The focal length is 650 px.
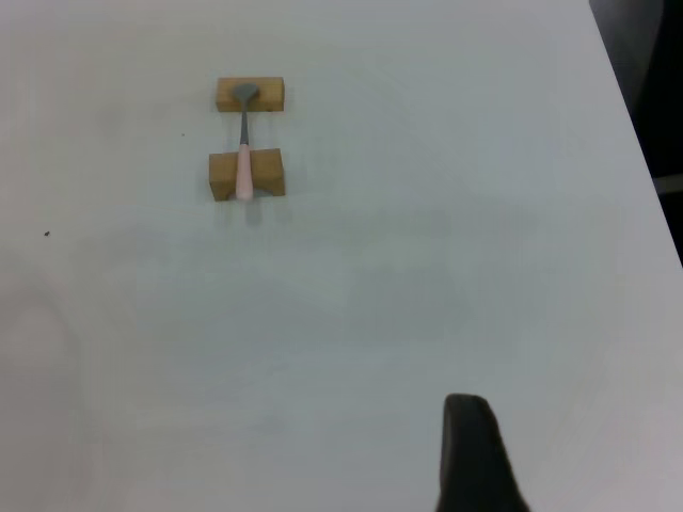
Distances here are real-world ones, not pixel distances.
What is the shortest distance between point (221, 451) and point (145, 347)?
101mm

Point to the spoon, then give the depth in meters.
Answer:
(243, 160), 0.530 meters

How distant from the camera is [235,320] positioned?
19.96 inches

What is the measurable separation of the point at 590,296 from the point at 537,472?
0.149 m

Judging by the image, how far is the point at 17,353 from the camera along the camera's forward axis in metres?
0.493

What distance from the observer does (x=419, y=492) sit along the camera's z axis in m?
0.447

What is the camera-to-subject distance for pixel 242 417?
1.544ft

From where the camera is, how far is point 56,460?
1.497ft

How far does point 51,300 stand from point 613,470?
0.435 m

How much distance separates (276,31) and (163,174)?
0.199m

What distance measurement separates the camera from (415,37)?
0.654m

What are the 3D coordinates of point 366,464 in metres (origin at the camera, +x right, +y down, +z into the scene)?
(0.022, 0.142, 0.455)

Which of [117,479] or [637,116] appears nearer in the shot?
[117,479]

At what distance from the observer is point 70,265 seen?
1.738 ft

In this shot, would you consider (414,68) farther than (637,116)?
No

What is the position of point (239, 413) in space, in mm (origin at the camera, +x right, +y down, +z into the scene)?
(-70, 110, 472)

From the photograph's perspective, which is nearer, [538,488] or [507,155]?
[538,488]

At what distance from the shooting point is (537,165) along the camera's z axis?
579 millimetres
